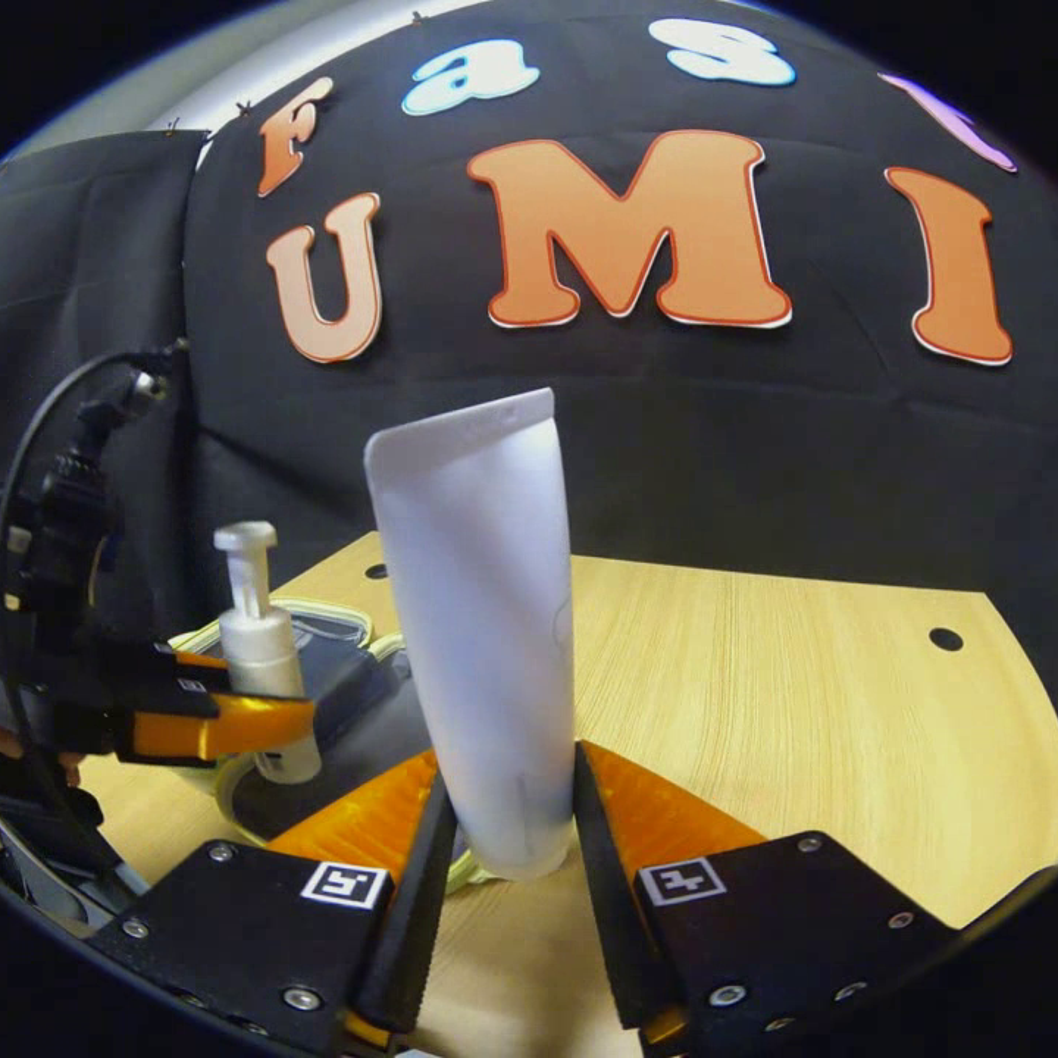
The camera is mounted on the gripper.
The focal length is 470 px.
Query: Determine whether the white squeeze tube is narrower than 2 cm.
[A] No
[B] Yes
Result: [A]
Query: Which is nearer in depth, the white squeeze tube or the light wooden table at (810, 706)?
[A] the light wooden table
[B] the white squeeze tube
Result: [B]
